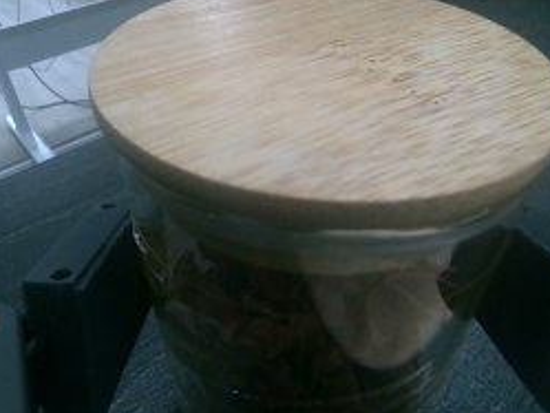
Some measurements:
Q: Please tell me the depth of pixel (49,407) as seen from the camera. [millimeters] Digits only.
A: 72
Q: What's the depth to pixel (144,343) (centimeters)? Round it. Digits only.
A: 13
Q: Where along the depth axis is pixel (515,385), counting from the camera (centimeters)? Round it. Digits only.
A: 12
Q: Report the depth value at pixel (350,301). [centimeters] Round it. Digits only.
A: 5
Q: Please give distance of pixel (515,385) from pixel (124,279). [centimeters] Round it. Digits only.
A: 10
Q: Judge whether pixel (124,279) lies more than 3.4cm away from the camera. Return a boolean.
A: true
